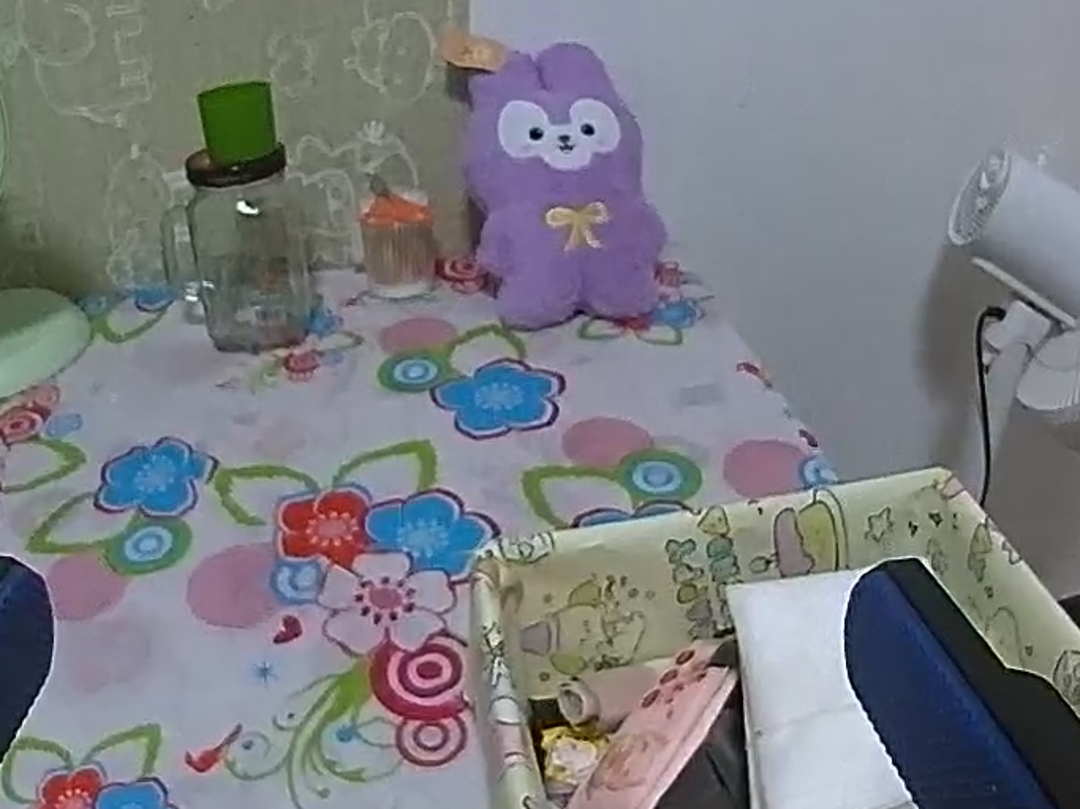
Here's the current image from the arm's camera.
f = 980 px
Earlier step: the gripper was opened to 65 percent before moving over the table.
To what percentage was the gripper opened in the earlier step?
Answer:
65 percent
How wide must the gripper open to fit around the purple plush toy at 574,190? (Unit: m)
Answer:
Approximately 0.136 meters.
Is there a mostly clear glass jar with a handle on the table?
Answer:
Yes, there is.
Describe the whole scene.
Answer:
A table with a bright floral cover stands against the wall, with a purple plush toy, a glass jar and a small orange-topped container near the back. A pale yellow patterned box holding a white item and some other things is at the lower right. Part of a white device with a black cable shows at the right edge.
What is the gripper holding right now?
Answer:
Nothing that can be seen.
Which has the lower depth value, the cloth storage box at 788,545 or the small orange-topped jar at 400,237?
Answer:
The cloth storage box is nearer.
